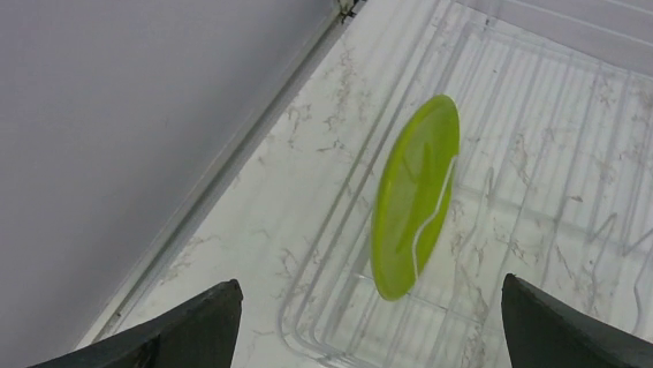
- Operator question: is the rack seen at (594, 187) on the right of the gripper?
- Yes.
- To center the gripper on the lime green plate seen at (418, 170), go left or right?
- Right.
- Compute the distance along the gripper's forward axis from the finger tips to the rack.
- 222mm.
